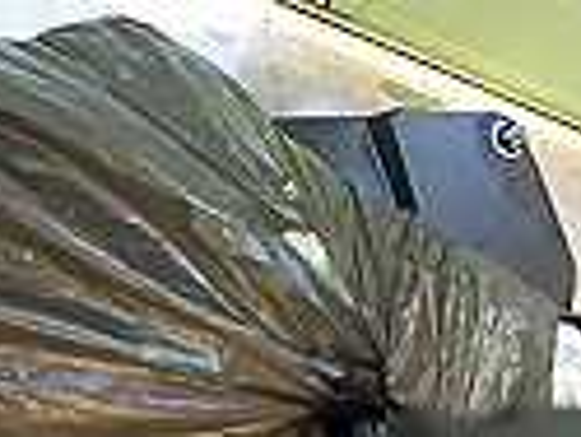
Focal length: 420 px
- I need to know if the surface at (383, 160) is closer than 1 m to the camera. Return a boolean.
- True
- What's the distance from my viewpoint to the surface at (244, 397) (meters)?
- 0.117 m
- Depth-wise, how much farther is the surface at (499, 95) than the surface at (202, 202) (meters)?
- 0.891 m
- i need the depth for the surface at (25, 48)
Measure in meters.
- 0.170 m
